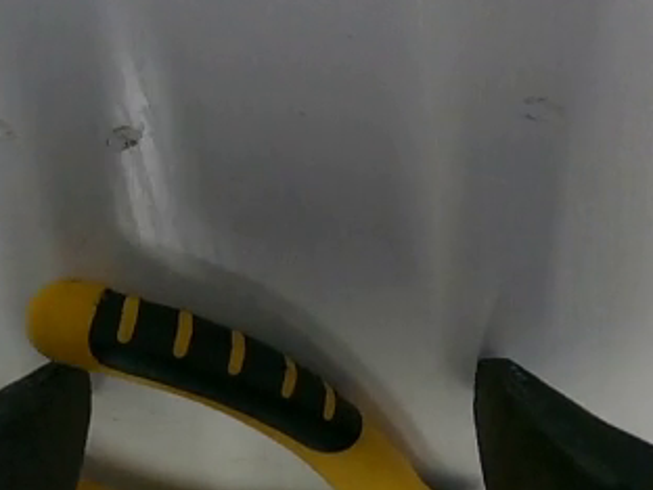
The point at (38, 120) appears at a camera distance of 121 millimeters.
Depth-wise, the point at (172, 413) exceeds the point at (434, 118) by 29 millimeters.
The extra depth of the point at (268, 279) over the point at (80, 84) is 20 millimeters.
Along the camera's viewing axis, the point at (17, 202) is 128 millimeters out.
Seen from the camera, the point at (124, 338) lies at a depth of 129 millimeters.
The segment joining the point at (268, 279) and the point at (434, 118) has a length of 39 millimeters.
